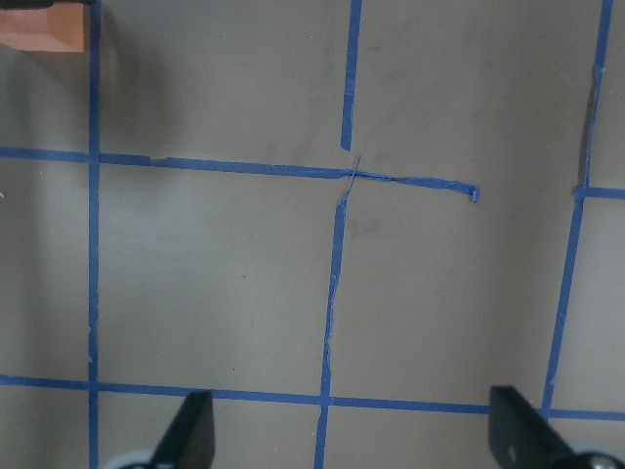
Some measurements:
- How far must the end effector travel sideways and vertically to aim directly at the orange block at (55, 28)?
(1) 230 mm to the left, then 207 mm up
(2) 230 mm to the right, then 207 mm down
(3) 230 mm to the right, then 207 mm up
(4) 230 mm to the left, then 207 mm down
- 1
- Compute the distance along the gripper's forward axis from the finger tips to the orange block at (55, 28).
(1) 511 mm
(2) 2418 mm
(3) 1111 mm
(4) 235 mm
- 4
